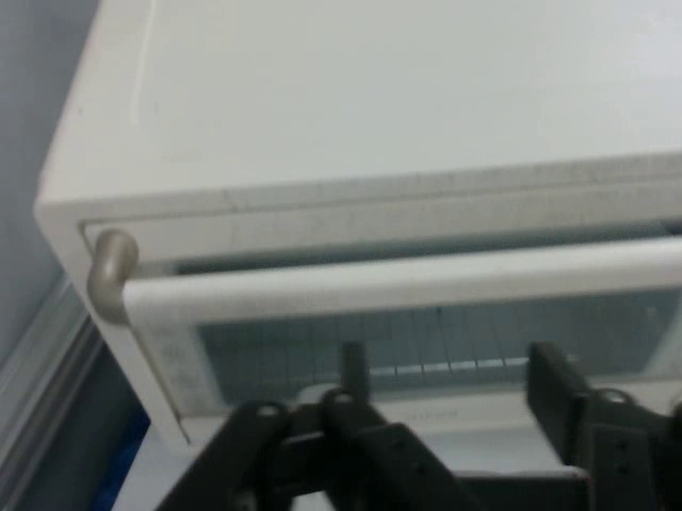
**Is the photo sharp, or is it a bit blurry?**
It's rather blurry, with soft edges and little fine detail.

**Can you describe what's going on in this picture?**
A white, box-shaped appliance that looks like a toaster oven fills most of the view, with a glass window in its front and a wire rack visible inside. Dark gripper parts reach in from the bottom edge, in front of the appliance. A greyish surface is visible on the left.

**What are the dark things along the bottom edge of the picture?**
They look like the black fingers and linkages of a robot gripper.

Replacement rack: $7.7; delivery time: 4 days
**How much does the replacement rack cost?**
The replacement rack costs $7.7.

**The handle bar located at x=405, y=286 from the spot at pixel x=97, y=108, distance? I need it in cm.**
20.3 cm

